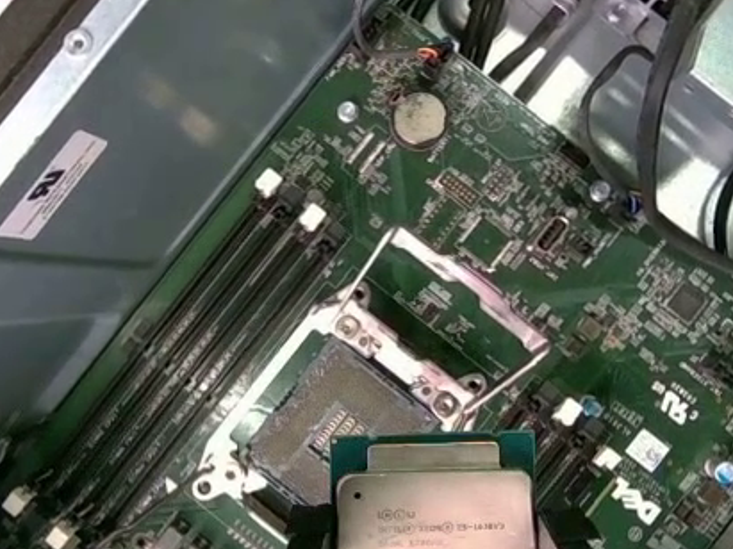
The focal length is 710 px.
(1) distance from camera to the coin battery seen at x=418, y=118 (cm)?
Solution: Somewhere near 26.4 cm.
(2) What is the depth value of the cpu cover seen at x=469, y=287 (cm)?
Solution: Roughly 26.7 cm.
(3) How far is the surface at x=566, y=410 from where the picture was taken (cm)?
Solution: It's roughly 24.7 cm from the lens.
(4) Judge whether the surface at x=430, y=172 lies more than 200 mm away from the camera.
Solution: yes
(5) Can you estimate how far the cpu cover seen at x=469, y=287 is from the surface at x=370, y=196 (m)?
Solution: Close to 0.051 m.
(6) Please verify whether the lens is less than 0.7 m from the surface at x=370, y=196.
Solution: yes
